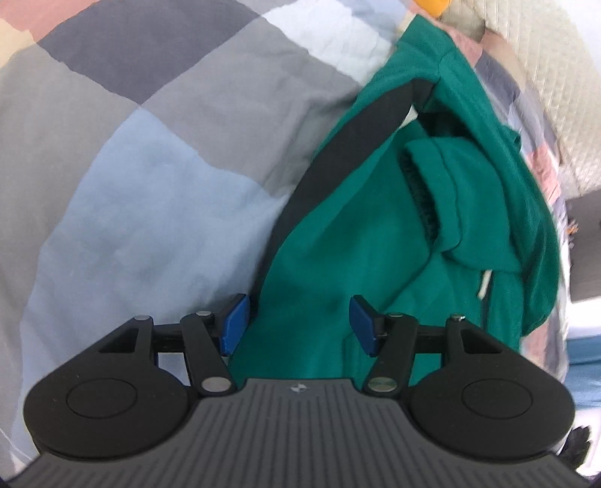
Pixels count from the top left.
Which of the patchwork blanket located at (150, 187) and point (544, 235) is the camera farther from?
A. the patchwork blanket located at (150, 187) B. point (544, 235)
B
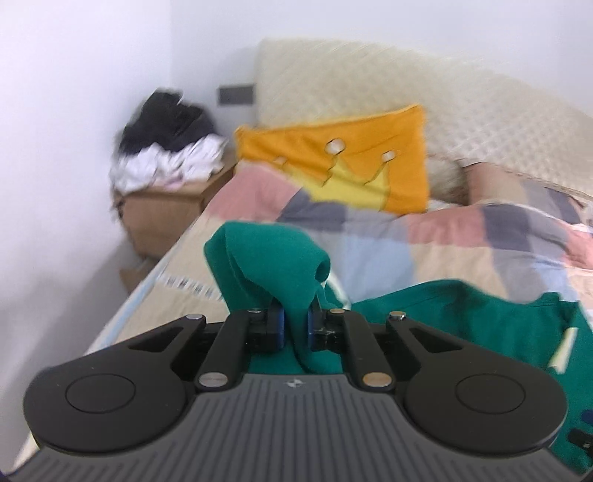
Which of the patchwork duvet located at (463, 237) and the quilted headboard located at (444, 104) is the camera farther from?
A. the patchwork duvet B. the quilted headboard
B
